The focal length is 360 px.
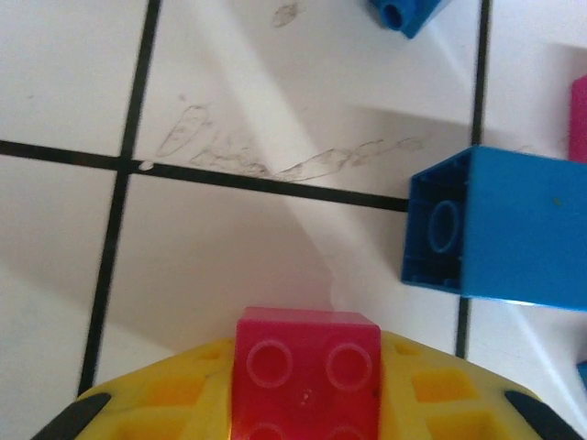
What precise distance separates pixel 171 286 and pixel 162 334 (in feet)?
0.041

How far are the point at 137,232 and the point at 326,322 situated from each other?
0.182ft

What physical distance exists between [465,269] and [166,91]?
8.8 cm

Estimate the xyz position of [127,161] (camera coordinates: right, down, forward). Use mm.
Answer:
(-45, -16, 98)

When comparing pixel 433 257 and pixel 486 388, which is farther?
pixel 433 257

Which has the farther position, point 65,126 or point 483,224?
point 65,126

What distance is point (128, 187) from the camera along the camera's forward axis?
0.320 ft

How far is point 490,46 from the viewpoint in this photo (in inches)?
4.44

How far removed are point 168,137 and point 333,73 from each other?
0.167 ft

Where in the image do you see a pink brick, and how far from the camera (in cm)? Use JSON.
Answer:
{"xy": [307, 353], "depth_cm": 7.6}

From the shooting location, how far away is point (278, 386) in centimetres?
7.5

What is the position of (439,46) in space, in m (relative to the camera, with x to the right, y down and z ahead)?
(0.046, -0.054, 0.111)

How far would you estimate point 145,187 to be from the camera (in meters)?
0.098

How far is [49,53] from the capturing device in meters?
0.099

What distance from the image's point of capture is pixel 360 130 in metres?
0.106

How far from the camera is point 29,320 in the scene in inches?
3.62

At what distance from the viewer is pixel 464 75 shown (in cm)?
11.1

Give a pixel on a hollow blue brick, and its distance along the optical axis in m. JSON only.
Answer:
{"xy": [486, 229], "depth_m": 0.074}
